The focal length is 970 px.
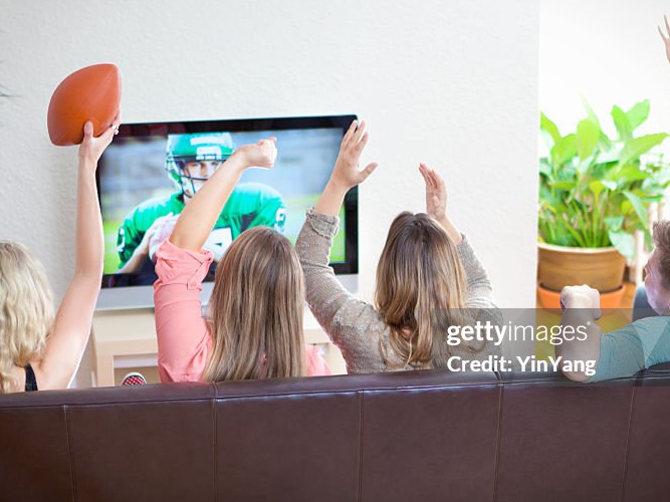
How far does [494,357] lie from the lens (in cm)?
211

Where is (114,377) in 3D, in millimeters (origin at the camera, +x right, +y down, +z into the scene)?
(-781, 445, 3437)

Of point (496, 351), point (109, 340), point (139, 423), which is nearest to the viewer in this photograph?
point (139, 423)

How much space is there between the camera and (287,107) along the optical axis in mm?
3600

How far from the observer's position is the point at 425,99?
369 centimetres

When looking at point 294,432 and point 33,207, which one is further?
point 33,207

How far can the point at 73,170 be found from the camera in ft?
11.4

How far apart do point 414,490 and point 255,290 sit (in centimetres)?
50

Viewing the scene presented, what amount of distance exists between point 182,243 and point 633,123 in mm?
3505

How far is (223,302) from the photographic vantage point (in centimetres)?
193

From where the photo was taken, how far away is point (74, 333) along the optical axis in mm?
2086

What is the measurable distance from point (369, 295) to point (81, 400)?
7.06 feet

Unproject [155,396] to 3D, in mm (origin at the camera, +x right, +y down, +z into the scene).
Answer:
(-327, 263, 1767)

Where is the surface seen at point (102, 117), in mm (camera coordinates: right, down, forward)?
(-603, -346, 2515)

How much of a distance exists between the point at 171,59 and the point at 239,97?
280 millimetres

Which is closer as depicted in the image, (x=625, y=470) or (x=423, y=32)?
(x=625, y=470)

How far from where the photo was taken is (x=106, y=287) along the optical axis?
3.55 meters

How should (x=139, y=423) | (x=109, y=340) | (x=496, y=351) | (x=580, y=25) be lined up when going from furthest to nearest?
(x=580, y=25) > (x=109, y=340) > (x=496, y=351) > (x=139, y=423)

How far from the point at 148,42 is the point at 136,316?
1.00 m

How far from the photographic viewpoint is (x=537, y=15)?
366 centimetres

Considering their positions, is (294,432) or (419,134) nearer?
(294,432)

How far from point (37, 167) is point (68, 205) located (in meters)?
0.17

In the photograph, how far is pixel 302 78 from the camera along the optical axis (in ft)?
11.8
